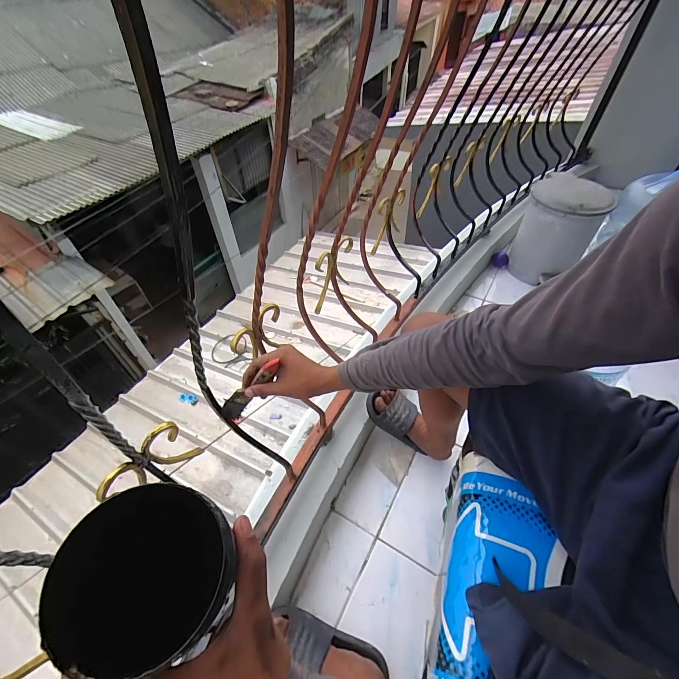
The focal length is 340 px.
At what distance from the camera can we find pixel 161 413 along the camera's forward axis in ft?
7.750

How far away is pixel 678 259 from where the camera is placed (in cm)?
21.6

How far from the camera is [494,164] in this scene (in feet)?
4.700

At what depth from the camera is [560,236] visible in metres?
1.129

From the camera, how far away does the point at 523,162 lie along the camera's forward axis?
1586 mm

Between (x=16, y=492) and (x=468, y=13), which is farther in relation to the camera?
(x=16, y=492)

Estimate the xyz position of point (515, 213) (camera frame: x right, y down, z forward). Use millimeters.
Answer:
(755, -542, 1439)

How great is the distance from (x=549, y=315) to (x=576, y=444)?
0.200 meters

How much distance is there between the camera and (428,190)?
1062 millimetres

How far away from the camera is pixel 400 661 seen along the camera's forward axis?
0.615 m

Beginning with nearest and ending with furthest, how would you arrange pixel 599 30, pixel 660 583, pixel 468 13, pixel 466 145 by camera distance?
1. pixel 660 583
2. pixel 468 13
3. pixel 466 145
4. pixel 599 30

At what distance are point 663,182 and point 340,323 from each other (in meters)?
1.942

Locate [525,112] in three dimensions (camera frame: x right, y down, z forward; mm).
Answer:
(743, -907, 1339)

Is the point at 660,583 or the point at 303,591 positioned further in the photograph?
the point at 303,591

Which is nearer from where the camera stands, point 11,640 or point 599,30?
point 599,30

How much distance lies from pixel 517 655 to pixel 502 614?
51 mm

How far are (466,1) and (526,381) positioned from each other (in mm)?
618

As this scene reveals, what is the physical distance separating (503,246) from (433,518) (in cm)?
112.9

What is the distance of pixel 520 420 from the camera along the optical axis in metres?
0.440

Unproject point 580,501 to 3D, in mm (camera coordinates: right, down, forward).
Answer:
(290, 195, 404)

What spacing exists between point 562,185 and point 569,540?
3.780 feet

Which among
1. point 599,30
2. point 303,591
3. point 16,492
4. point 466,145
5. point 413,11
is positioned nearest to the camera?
point 413,11

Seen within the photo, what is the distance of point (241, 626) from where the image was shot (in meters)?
0.207
